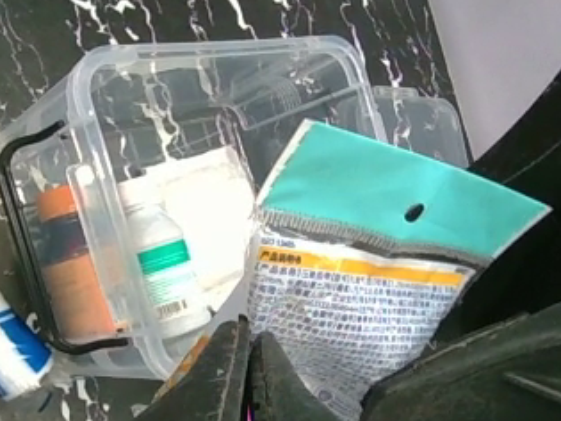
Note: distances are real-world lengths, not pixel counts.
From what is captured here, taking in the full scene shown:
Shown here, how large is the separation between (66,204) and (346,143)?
292 millimetres

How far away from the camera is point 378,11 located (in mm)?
702

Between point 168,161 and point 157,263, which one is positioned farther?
point 168,161

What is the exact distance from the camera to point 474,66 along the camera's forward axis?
2.633ft

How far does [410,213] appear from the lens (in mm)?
149

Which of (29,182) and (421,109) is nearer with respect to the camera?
(29,182)

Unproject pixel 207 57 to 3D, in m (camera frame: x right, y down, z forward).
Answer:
(-0.038, -0.079, 0.369)

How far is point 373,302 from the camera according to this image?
0.154m

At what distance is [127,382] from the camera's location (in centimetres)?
43.3

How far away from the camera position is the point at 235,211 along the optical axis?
49.3cm

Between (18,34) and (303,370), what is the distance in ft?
1.157

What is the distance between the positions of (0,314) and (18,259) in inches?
2.07

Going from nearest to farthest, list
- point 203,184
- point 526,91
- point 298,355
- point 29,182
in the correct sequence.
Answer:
point 298,355
point 29,182
point 203,184
point 526,91

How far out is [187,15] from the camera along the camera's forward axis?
529mm

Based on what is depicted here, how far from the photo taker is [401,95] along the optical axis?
27.27 inches

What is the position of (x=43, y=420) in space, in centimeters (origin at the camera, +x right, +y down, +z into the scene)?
(-13.7, 12.1, 39.2)

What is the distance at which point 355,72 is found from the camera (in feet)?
1.504

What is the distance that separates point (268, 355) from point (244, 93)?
398mm

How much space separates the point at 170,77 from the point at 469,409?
273 mm

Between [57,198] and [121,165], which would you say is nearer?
[57,198]

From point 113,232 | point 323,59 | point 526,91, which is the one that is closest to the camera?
point 113,232

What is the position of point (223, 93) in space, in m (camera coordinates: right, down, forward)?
(-0.039, -0.079, 0.479)

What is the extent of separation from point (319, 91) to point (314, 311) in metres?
0.347
